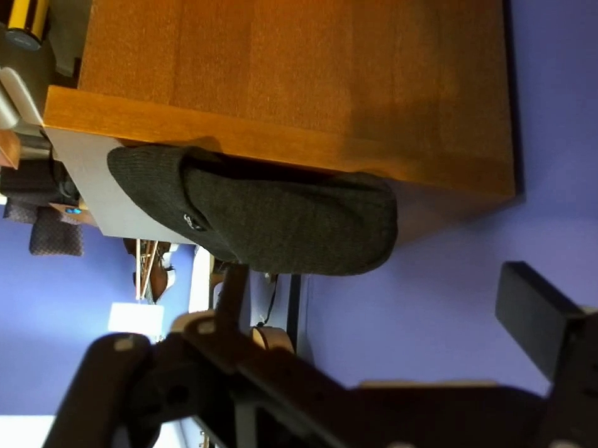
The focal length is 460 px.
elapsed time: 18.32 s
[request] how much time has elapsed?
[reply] 18.32 seconds have elapsed.
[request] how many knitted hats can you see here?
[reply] there's one knitted hat.
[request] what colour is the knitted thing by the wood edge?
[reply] dark grey, almost black
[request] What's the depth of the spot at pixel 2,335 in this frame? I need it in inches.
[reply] The camera is 170.3 inches from the spot at pixel 2,335.
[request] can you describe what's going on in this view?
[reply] a dark knit item is tucked against the edge of a piece of brown wooden furniture, with dark gripper parts in the foreground. the background is mostly a bluish-purple surface, and there's a clutter of small items over on the left.
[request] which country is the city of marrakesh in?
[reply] morocco
